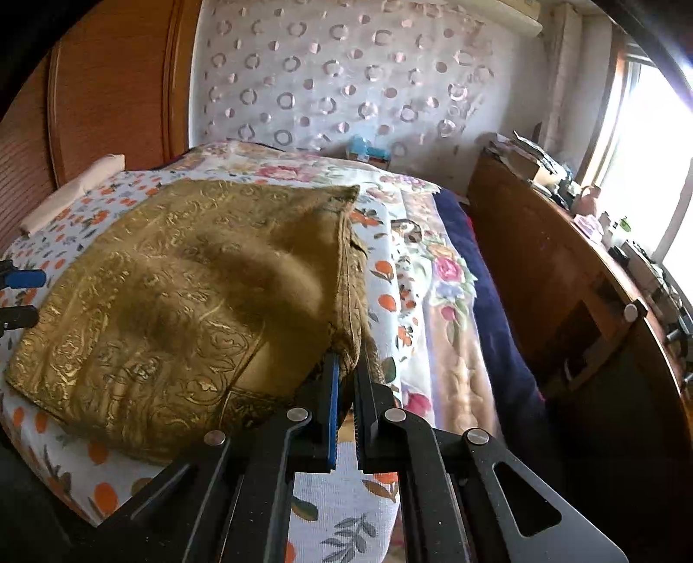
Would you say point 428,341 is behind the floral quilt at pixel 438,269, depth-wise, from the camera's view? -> no
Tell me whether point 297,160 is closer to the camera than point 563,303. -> no
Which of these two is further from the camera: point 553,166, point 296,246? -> point 553,166
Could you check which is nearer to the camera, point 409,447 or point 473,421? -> point 409,447
